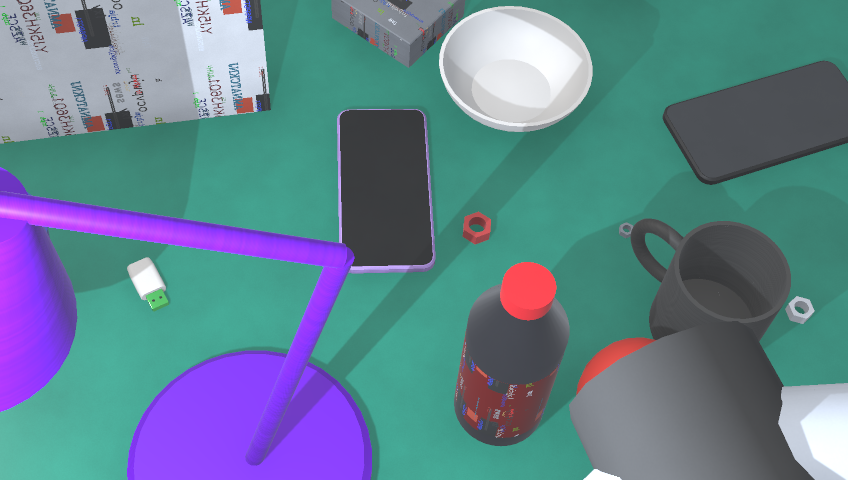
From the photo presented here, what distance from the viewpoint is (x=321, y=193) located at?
0.884 m

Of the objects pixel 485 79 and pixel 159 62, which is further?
pixel 485 79

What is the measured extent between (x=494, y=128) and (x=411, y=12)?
11.4 cm

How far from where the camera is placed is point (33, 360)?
0.536m

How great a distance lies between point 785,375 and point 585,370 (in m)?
0.157

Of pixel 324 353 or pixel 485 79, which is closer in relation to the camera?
pixel 324 353

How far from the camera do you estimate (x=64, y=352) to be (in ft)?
1.839

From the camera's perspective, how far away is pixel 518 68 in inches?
37.39

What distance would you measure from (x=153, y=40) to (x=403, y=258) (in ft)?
0.755

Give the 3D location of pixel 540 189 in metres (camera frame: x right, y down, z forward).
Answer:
(0.087, -0.038, 0.896)

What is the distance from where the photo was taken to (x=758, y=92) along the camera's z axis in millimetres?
944

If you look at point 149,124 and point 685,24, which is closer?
point 149,124

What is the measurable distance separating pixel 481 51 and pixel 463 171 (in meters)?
0.110

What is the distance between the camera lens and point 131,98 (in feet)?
2.877

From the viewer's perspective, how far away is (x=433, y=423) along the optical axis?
79.5 centimetres

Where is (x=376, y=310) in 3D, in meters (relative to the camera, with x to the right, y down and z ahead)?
(-0.033, 0.049, 0.836)

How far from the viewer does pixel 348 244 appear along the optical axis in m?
0.853

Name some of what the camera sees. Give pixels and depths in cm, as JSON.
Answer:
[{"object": "bowl", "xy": [515, 68], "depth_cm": 95.0}, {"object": "mug", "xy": [714, 276], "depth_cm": 85.2}]
